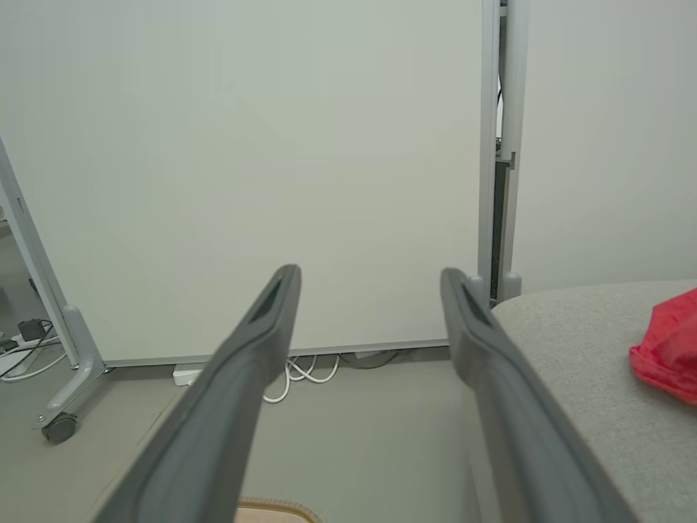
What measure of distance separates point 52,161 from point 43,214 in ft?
0.422

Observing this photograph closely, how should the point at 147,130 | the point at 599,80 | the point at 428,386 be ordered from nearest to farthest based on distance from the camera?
the point at 599,80, the point at 147,130, the point at 428,386

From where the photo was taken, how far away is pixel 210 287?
2.759 ft

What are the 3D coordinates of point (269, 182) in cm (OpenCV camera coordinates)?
(-15.9, -16.0, 73.2)

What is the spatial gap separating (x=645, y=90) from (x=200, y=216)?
90.2cm

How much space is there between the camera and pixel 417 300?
32.17 inches

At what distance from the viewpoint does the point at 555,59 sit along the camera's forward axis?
0.598m

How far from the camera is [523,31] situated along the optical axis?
587 millimetres

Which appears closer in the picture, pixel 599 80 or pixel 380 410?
pixel 599 80

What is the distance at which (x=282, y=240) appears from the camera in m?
0.781

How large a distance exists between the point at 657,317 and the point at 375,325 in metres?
0.591

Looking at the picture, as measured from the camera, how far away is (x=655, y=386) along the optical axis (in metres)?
0.263

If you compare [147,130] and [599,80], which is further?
[147,130]

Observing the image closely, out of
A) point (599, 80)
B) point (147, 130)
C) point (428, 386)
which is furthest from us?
point (428, 386)

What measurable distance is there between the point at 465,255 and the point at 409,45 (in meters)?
0.423

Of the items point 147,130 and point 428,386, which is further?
point 428,386

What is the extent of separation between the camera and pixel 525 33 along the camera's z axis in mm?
588

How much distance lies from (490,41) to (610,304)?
48.3 cm

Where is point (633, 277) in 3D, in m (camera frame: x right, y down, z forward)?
(0.644, 0.037, 0.753)

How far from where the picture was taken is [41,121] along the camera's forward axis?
2.359ft

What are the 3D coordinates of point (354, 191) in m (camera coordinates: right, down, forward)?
(0.012, -0.143, 0.726)

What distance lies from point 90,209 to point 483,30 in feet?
2.821

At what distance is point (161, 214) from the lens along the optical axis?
779 mm
